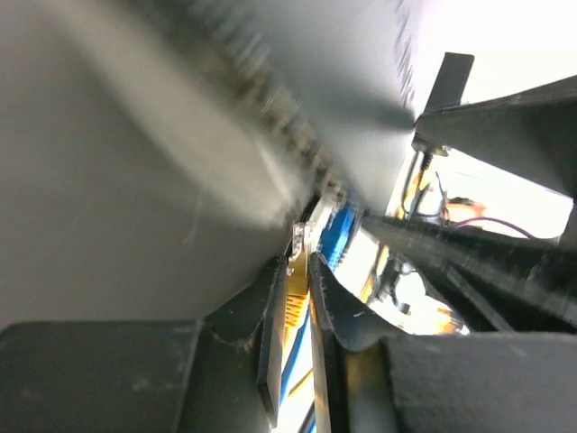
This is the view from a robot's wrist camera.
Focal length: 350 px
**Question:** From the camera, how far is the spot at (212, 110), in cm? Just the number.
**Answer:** 8.2

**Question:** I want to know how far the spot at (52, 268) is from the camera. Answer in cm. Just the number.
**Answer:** 6.1

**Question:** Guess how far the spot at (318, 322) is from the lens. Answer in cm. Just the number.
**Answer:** 8.1

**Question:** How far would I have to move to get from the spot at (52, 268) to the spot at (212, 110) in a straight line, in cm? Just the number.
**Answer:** 4.6

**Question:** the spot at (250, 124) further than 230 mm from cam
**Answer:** No

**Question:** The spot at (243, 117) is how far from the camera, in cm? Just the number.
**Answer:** 9.3

